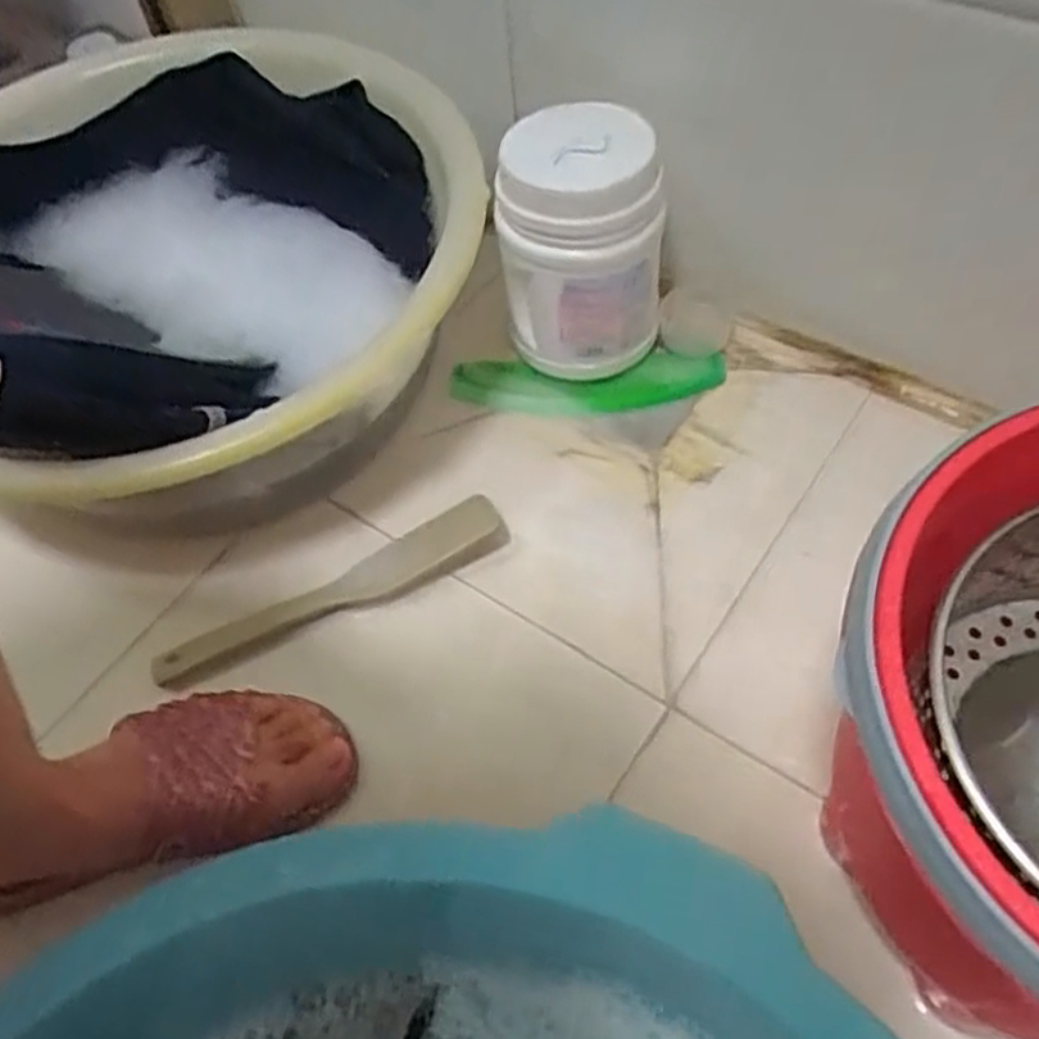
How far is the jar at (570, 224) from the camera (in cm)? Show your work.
Endpoints: (579, 102), (579, 380)
Physical size: about 19.2 cm
Size in pixels = 380 - 102 = 278 px
Focal length: about 910 px
Depth = focal length * physical size / size in pixels = 910 * 19.2 / 278 = 62.8 cm
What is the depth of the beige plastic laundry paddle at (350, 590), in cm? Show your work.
Endpoints: (159, 686), (500, 514)
Physical size: about 24.1 cm
Size in pixels = sqrt((500 - 159)^2 + (686 - 514)^2) = 382 px
Depth = focal length * physical size / size in pixels = 910 * 24.1 / 382 = 57.4 cm
